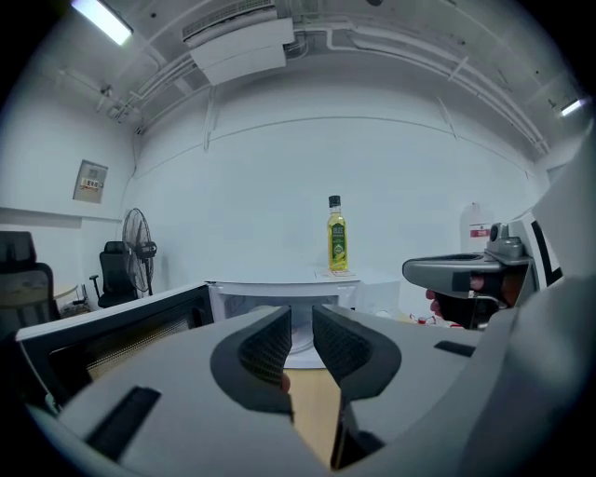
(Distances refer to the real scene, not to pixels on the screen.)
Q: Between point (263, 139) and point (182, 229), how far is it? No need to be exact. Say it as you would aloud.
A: One thousand one hundred forty-three millimetres.
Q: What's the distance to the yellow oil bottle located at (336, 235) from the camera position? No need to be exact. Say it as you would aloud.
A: Three hundred sixty-four millimetres.
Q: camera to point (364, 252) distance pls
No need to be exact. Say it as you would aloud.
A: Nine hundred thirty-seven millimetres.
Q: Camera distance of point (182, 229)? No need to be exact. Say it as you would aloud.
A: One thousand one hundred forty millimetres.
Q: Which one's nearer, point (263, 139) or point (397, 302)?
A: Point (397, 302).
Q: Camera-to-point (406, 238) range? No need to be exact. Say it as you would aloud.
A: Nine hundred two millimetres.
